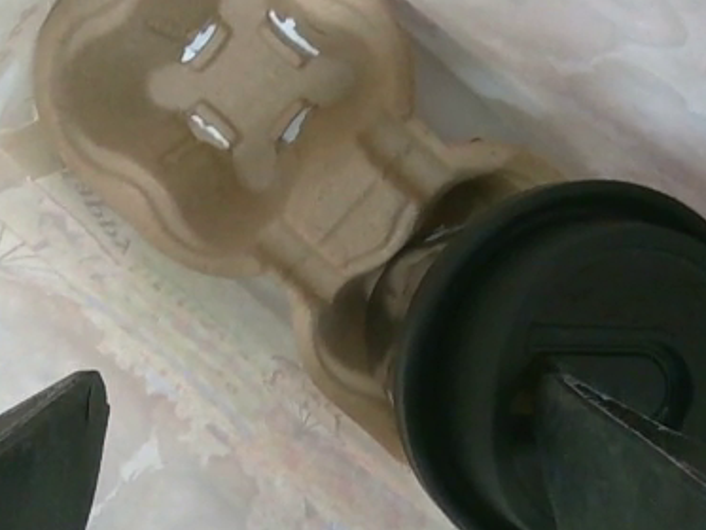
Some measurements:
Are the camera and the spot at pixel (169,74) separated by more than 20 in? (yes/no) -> No.
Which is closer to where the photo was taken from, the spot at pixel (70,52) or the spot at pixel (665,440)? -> The spot at pixel (665,440).
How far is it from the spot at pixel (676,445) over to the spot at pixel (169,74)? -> 7.3 in.
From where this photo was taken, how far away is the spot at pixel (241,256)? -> 9.4 in.
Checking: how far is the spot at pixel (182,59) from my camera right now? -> 9.1 in.
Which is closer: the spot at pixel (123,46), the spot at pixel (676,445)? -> The spot at pixel (676,445).
